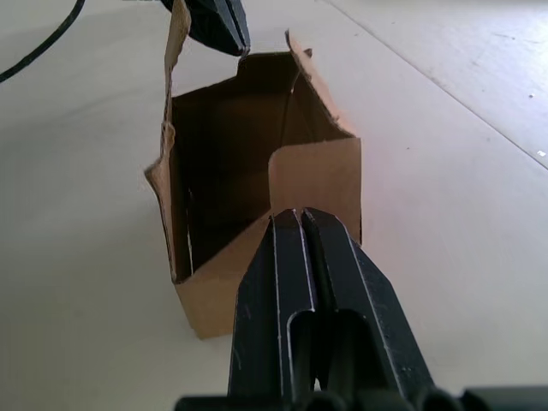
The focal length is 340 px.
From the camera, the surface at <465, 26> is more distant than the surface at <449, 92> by 2.3 inches.
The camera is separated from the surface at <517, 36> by 12.5 inches.
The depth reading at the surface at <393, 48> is 12.4 inches.
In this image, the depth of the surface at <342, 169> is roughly 4.2 inches.
